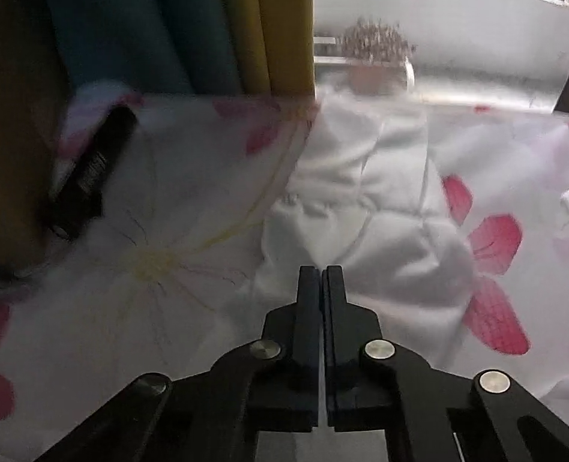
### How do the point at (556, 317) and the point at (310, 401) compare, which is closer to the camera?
The point at (310, 401)

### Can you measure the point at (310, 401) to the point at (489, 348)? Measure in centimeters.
10.5 cm

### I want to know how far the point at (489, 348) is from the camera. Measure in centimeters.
13.7 cm

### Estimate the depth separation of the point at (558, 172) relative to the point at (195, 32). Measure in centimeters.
3.2 cm

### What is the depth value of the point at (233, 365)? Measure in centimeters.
7.7 cm

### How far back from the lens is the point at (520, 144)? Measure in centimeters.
21.3 cm

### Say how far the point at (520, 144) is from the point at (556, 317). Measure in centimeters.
13.0 cm

